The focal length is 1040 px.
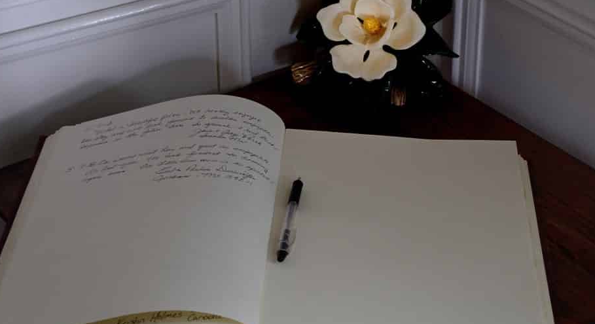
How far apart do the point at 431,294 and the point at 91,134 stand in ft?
1.07

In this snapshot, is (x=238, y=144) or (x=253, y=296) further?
(x=238, y=144)

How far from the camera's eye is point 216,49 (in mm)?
1037

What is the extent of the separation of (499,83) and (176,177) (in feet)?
1.34

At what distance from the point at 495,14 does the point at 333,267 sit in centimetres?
40

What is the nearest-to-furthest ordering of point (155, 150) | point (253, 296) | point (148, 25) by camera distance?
point (253, 296) → point (155, 150) → point (148, 25)

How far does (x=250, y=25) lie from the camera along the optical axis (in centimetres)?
104

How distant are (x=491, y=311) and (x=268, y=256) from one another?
0.54 ft

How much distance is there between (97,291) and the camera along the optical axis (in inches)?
27.3

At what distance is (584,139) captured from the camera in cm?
97

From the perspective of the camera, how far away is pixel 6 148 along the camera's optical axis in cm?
96

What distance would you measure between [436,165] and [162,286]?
29 centimetres

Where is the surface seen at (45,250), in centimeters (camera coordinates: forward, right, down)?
(74, -18, 6)

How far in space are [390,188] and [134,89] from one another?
30cm

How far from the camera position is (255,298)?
69cm

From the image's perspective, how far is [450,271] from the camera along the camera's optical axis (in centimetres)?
75

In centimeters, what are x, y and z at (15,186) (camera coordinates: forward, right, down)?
(88, -24, 2)

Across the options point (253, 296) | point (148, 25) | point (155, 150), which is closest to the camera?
point (253, 296)

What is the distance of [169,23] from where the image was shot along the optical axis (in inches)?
39.2

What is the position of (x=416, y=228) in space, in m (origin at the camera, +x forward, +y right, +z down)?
(0.79, 0.09, 0.05)

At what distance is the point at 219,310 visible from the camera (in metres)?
0.67

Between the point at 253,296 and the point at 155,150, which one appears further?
the point at 155,150

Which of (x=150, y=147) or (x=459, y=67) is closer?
(x=150, y=147)
